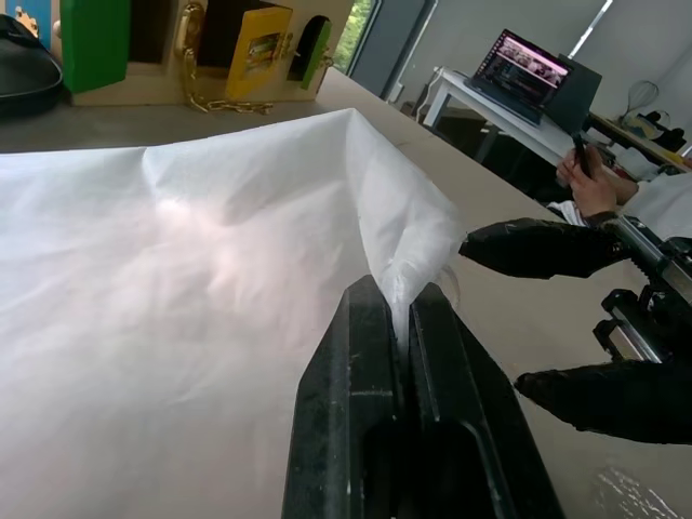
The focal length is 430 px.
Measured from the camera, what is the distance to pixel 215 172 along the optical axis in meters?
0.12

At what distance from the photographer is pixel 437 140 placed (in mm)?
710

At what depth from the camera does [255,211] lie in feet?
0.40

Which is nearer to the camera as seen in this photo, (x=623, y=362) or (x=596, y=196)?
(x=623, y=362)

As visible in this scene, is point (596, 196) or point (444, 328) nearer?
point (444, 328)

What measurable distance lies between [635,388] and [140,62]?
373 millimetres

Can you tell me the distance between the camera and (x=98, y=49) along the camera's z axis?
0.28 m

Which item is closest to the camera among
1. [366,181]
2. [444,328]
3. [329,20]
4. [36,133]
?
[444,328]

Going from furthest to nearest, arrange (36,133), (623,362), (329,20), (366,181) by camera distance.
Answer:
1. (329,20)
2. (36,133)
3. (623,362)
4. (366,181)

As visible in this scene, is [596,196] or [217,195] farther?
[596,196]

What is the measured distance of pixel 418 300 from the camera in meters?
0.07

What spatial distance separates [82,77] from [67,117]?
0.096 ft

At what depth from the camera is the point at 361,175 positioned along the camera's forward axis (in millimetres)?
105

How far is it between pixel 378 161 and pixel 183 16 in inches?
11.41

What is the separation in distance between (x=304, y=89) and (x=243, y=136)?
1.271 feet

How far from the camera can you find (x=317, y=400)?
2.45 inches

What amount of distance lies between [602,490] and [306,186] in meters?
0.23

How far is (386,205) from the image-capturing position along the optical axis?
0.09m

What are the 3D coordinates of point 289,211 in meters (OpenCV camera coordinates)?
(-0.016, -0.014, 0.122)

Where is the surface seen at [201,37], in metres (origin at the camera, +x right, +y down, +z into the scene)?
(-0.113, -0.177, 0.334)

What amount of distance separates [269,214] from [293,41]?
1.129ft

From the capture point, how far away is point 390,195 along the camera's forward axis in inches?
3.63

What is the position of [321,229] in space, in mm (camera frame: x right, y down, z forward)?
(-7, -9, 120)
